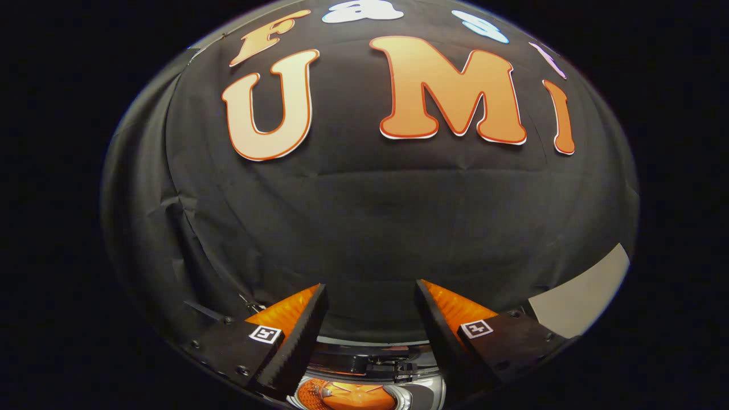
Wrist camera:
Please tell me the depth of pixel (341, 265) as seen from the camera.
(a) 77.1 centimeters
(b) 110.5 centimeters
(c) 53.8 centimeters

(c)

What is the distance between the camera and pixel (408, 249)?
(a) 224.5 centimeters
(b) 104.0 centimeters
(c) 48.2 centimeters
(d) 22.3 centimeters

(c)

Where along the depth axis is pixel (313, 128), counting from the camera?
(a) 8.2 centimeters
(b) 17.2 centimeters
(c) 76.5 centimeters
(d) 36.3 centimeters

(d)

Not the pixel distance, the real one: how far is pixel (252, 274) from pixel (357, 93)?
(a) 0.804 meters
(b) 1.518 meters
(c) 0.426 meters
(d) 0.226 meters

(a)

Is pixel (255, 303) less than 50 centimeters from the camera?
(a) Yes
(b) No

(b)

